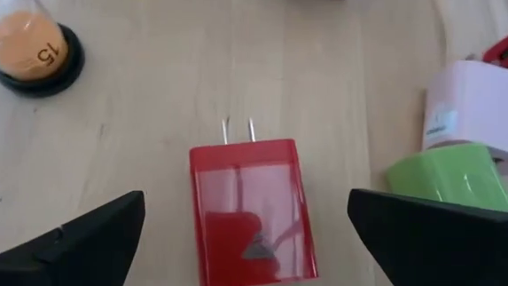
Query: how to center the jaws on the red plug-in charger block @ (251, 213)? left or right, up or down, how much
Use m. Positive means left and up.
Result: (0.000, -0.005)
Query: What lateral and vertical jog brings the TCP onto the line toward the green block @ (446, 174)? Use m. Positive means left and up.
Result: (-0.079, 0.008)
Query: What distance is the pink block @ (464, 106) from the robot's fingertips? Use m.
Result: 0.111
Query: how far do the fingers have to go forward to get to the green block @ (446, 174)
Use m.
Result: 0.008
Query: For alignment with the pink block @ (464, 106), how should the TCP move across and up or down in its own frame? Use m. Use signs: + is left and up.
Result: (-0.100, 0.031)
